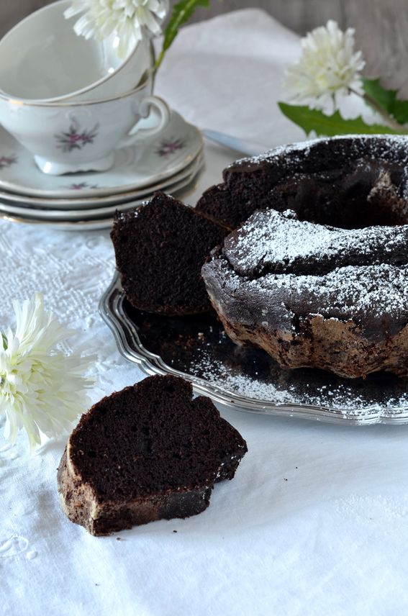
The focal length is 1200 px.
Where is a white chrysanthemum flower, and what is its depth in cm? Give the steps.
Position in the image: (325, 67)
Endpoints: (300, 101), (352, 28)
Span in pixels = √((352 - 300)² + (101 - 28)²) = 90 px
Actual span ≈ 5.8 cm
Distance from the camera = focal length · actual span / span in pixels = 1200 · 5.8 / 90 = 77.3 cm
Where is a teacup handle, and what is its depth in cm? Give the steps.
Position in the image: (144, 114)
Endpoints: (125, 147), (164, 101)
Span in pixels = √((164 - 125)² + (147 - 101)²) = 60 px
Actual span ≈ 3.7 cm
Distance from the camera = focal length · actual span / span in pixels = 1200 · 3.7 / 60 = 74.0 cm
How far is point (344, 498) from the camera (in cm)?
53.8
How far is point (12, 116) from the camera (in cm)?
70.6
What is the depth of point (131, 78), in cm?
71.6
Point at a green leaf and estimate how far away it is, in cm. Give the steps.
Position in the image: (331, 121)
Endpoints: (280, 110), (404, 132)
Span in pixels = √((404 - 280)² + (132 - 110)²) = 126 px
Actual span ≈ 7.8 cm
Distance from the camera = focal length · actual span / span in pixels = 1200 · 7.8 / 126 = 74.3 cm
